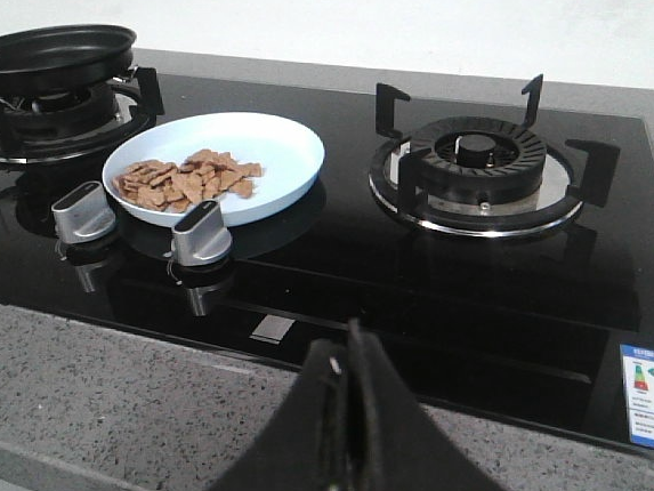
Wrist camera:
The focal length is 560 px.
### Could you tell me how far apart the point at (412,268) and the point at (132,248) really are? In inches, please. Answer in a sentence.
The segment joining the point at (412,268) and the point at (132,248) has a length of 8.1 in.

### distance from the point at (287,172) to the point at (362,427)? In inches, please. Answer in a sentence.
Taking depth into account, the point at (287,172) and the point at (362,427) are 16.5 in apart.

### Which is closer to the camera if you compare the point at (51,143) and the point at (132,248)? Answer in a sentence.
Of the two, the point at (51,143) and the point at (132,248), the one nearest the camera is the point at (132,248).

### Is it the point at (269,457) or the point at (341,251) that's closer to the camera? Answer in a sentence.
Of the point at (269,457) and the point at (341,251), the lower depth value goes to the point at (269,457).

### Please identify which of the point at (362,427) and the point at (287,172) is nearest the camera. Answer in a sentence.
Between the point at (362,427) and the point at (287,172), the one more in the foreground is the point at (362,427).

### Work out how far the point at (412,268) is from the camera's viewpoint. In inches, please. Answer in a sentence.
The depth of the point at (412,268) is 15.3 in.

